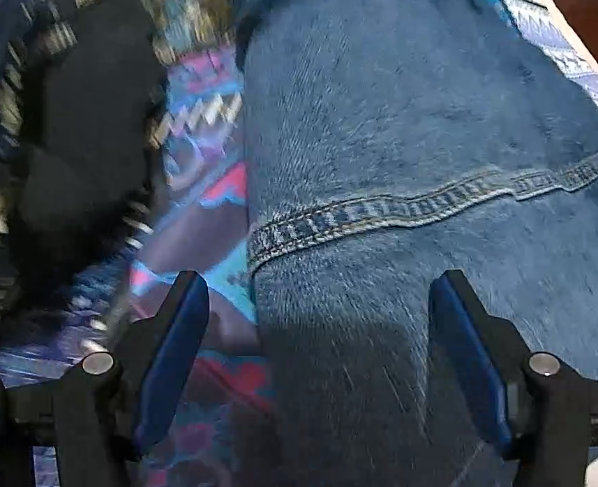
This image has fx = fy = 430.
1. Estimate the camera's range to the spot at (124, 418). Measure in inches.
2.7 in
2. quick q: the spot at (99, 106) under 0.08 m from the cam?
no
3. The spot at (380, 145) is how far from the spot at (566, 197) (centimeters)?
10.2 cm
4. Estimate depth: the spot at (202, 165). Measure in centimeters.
19.7 cm
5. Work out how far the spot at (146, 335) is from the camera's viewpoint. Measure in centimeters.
8.7 cm
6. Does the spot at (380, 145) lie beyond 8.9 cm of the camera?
yes
